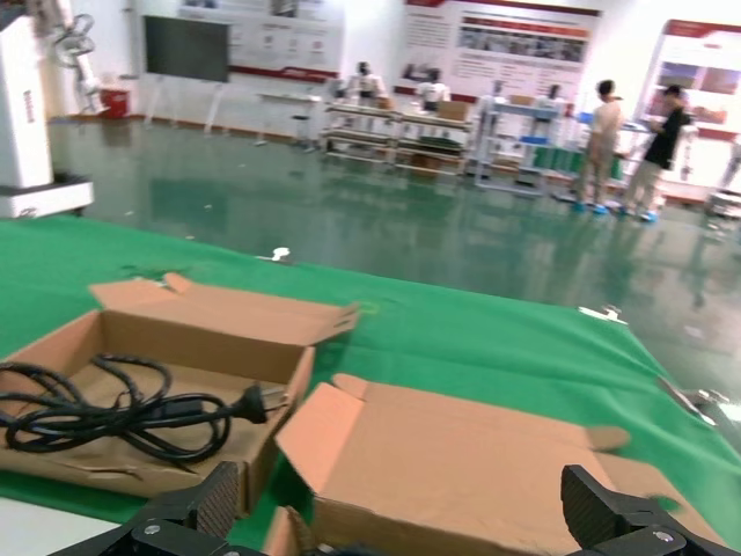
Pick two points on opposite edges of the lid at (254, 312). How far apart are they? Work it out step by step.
True size ≈ 31.1 cm
Edges: (94, 286), (351, 329)
Size in pixels = sqrt((351 - 94)^2 + (329 - 286)^2) = 261 px
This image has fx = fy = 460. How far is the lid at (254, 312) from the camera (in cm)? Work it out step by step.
Distance = focal length * true size / size in pixels = 460 * 31.1 / 261 = 54.8 cm
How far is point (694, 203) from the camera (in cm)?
601.5
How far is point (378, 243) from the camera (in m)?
3.640
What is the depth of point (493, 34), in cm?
589.4
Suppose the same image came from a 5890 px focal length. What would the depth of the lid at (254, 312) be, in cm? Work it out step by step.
Distance = focal length * true size / size in pixels = 5890 * 31.1 / 261 = 701.8 cm
